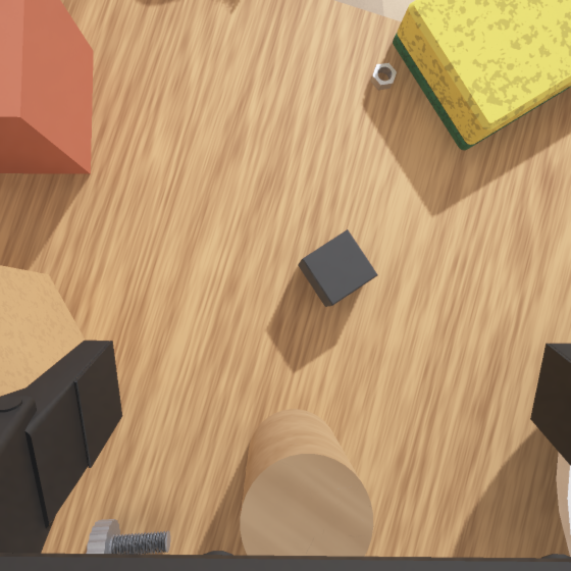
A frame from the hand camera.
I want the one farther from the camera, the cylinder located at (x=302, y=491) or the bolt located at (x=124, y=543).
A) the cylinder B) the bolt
B)
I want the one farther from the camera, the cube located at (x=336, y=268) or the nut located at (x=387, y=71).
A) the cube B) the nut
B)
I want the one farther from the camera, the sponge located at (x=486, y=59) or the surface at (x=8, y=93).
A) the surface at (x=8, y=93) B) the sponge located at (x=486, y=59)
B)
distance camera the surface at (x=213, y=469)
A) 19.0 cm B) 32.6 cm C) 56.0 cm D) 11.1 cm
A)
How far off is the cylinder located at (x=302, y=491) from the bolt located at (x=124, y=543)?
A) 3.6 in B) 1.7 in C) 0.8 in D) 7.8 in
A)
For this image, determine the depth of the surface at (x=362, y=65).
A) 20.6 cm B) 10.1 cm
A)
